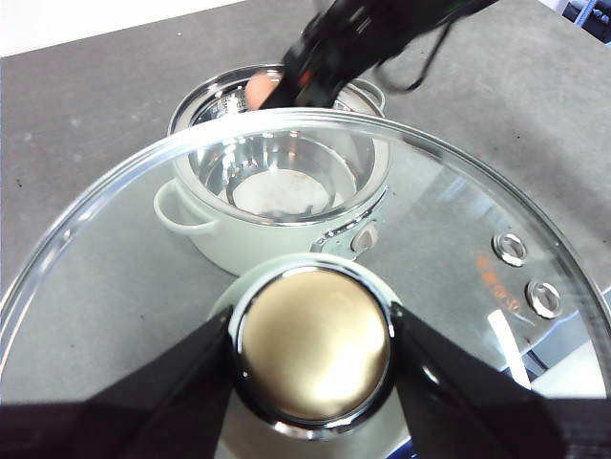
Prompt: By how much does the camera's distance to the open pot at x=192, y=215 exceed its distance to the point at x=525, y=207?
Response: 0.241 m

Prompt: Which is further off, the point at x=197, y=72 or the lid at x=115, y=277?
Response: the point at x=197, y=72

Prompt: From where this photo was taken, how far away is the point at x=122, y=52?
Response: 0.731 m

